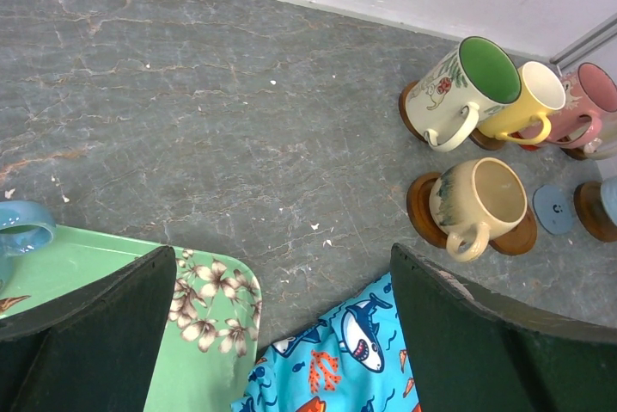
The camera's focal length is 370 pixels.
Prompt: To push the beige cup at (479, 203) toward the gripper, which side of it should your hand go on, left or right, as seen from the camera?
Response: Right.

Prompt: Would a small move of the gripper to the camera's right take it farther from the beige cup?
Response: No.

